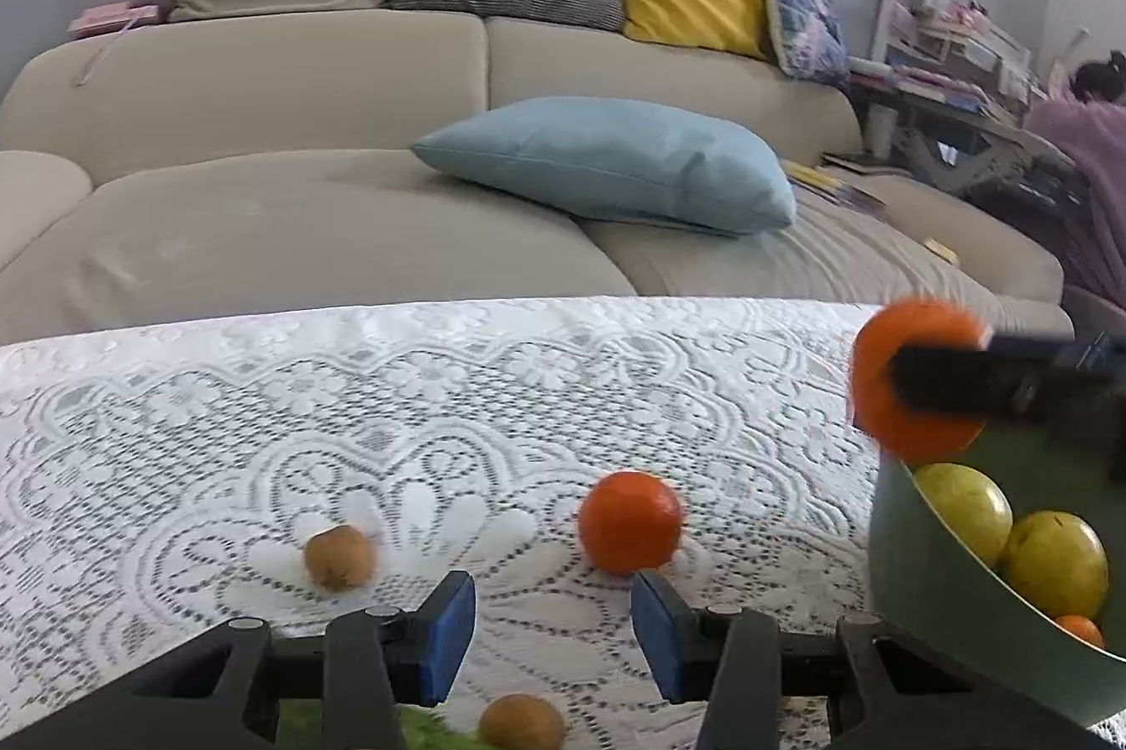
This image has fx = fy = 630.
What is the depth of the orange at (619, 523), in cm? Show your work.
Physical span: about 4.2 cm
Edges: (577, 523), (682, 523)
Span in the image = 682 - 577 = 105 px
Distance from the camera = focal length * physical span / span in the image = 630 * 4.2 / 105 = 25.2 cm
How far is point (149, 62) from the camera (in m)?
0.798
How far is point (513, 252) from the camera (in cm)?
58.2
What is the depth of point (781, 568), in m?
0.273
